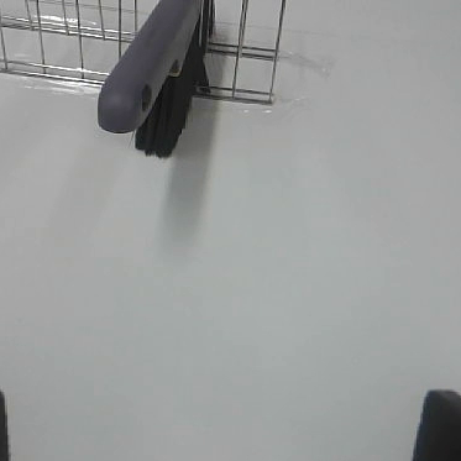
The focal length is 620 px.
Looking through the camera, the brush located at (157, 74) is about 39.3 cm away.
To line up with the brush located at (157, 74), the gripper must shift left.
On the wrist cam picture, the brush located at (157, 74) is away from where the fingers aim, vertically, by 5.1 cm up.
